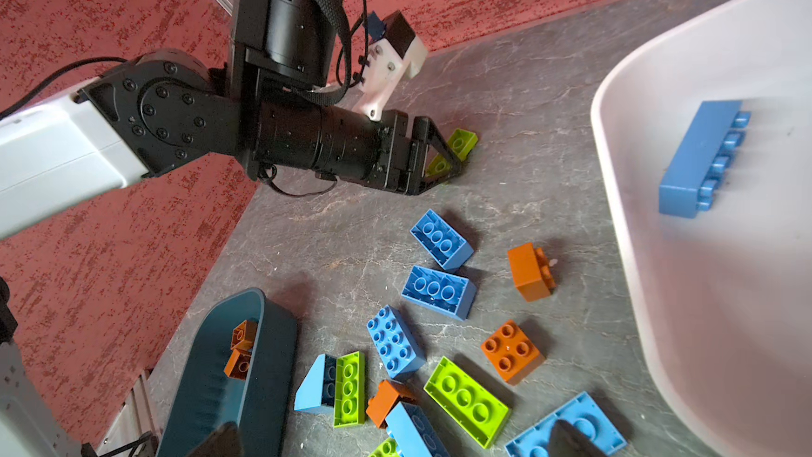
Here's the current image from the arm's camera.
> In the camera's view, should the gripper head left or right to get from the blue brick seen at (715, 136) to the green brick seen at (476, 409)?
Left.
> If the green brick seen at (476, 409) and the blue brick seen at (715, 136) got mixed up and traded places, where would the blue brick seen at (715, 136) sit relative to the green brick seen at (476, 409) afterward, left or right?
Left.
